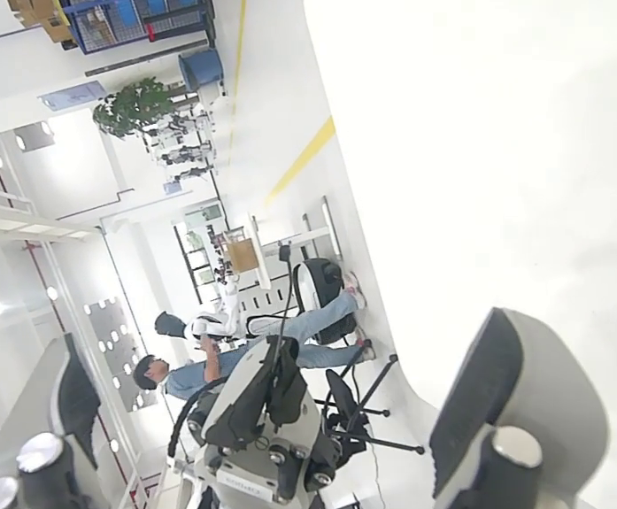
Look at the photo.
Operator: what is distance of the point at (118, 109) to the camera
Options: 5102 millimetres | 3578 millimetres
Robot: 5102 millimetres
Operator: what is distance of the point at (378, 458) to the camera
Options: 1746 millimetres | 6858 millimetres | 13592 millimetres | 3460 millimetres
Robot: 3460 millimetres
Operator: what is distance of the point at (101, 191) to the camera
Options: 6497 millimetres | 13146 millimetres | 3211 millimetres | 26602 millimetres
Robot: 6497 millimetres
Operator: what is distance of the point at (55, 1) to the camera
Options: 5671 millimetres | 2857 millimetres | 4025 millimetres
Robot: 4025 millimetres
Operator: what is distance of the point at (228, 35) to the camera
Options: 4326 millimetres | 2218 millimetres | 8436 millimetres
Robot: 4326 millimetres
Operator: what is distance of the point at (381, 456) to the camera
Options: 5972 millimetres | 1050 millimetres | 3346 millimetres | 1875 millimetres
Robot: 3346 millimetres
